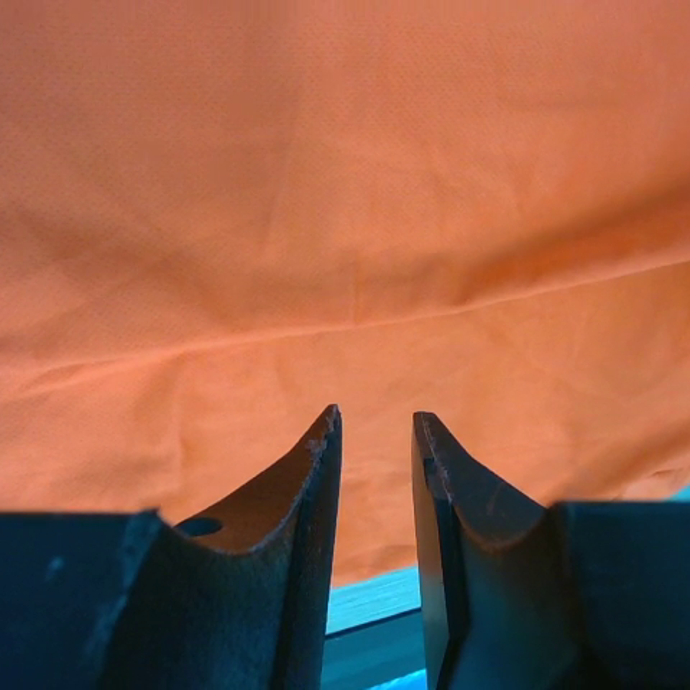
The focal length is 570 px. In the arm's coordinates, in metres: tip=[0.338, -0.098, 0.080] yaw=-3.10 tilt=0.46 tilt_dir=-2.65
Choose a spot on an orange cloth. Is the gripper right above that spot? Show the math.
Orange cloth: pixel (521, 222)
Spot straight below the gripper: (303, 292)
Offset right in the picture ≈ 0.089 m
Offset up in the picture ≈ 0.008 m
Picture right, in the arm's axes = (cos(yaw), sin(yaw)) = (cos(-3.10), sin(-3.10)) = (-0.999, -0.042)
Picture up, in the arm's axes = (-sin(yaw), cos(yaw)) = (0.042, -0.999)
Move = offset right × picture right + offset up × picture up = 0.089 × (-0.999, -0.042) + 0.008 × (0.042, -0.999) = (-0.089, -0.012) m
Goal = tip + move = (0.338, -0.098) + (-0.089, -0.012) = (0.249, -0.110) m
Length of the move = √((-0.089)² + (-0.012)²) = 0.090 m
Lined up (within 0.02 m)? 0.090 ≥ 0.02, so no
